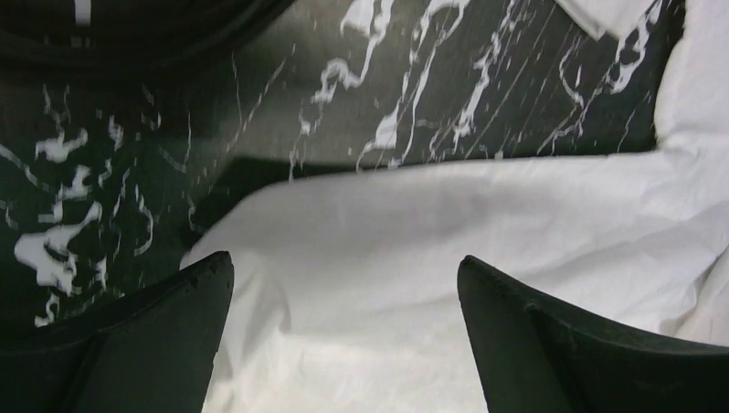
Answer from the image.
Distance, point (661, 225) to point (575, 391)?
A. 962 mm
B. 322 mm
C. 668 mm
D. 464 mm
B
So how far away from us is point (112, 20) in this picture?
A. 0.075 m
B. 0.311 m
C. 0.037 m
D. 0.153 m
D
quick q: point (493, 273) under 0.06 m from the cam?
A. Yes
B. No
B
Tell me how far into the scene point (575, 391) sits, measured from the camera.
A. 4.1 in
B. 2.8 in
B
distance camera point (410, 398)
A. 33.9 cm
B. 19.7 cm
A
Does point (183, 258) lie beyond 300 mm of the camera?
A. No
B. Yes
A
